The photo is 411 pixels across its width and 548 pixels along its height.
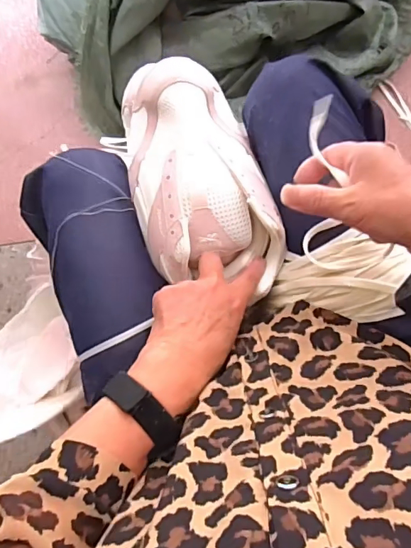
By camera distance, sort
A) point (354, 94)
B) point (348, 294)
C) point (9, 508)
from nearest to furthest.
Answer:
point (9, 508)
point (348, 294)
point (354, 94)

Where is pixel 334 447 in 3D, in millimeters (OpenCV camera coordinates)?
(72, 96, 263)

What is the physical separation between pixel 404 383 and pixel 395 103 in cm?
71.4

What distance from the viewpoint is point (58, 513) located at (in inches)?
11.48

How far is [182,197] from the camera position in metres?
0.419

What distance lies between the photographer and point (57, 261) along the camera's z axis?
0.468 metres

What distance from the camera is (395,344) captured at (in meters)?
0.388

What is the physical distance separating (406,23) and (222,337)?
77.7 cm

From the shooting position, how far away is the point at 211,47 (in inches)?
29.21

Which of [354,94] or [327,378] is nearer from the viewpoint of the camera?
[327,378]

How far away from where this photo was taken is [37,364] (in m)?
0.600

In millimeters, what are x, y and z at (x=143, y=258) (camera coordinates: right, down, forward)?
(-61, -17, 467)

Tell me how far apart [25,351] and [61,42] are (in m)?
0.525

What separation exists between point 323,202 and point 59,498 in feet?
0.831

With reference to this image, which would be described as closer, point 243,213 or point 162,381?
point 162,381

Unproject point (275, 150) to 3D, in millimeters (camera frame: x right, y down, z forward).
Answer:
(68, -121, 445)

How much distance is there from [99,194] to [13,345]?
0.281m

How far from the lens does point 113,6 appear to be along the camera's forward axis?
68.9cm

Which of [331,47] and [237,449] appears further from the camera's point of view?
[331,47]

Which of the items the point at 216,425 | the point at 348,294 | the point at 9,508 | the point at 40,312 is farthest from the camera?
the point at 40,312

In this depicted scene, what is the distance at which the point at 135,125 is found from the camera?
461mm

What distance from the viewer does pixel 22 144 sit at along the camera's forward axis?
0.949 metres

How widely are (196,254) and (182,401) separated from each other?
0.141 meters
